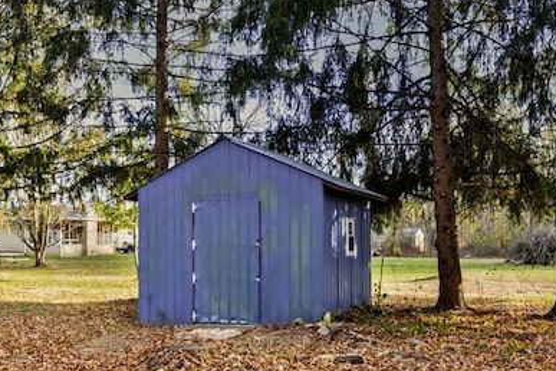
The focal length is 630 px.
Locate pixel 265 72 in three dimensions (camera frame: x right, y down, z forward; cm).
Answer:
(-26, -222, 1252)

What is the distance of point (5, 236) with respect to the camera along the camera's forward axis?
44788 mm

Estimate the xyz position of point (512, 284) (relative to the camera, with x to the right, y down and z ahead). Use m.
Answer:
(7.13, 3.01, 19.60)

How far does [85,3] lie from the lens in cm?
1423

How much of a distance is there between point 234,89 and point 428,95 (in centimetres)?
392

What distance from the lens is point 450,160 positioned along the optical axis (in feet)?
39.5

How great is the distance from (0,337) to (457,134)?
354 inches

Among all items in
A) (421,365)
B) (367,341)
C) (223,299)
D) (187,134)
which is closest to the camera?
(421,365)

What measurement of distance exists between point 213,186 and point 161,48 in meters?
5.51

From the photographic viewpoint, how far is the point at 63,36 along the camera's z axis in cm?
1451

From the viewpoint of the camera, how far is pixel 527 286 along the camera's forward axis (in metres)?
18.6

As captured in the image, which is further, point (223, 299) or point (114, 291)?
point (114, 291)

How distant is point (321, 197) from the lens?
1046 centimetres

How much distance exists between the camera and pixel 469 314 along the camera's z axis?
38.3 ft

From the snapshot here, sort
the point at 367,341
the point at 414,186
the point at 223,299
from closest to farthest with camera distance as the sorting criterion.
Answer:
the point at 367,341, the point at 223,299, the point at 414,186

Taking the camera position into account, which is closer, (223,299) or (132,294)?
(223,299)

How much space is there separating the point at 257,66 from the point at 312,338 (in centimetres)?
650

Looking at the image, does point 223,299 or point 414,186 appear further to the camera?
point 414,186

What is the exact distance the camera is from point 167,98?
1512cm

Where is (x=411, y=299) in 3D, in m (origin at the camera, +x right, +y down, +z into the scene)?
(3.12, 2.68, 14.88)

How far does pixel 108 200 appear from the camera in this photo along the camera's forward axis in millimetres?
16320

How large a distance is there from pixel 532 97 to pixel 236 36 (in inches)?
230

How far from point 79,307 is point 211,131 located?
522cm
